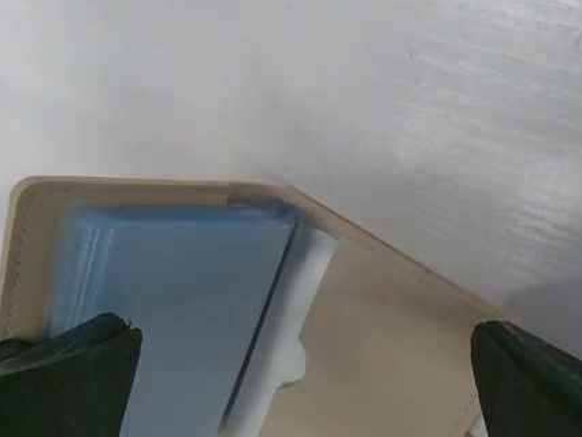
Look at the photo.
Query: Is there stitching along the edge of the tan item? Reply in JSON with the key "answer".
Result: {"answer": "yes"}
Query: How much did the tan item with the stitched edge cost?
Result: Can't tell from the photo.
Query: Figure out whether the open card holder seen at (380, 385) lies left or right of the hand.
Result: right
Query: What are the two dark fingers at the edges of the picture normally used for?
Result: They are used to grip and pick things up.
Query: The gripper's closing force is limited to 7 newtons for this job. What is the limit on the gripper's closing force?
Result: The closing force is limited to 7 newtons.
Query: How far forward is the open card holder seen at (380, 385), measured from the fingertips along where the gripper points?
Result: about 0.007 m
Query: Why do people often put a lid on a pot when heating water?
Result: A lid keeps the heat in, so the water boils faster.
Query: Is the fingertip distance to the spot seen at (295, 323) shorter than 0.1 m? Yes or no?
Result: yes
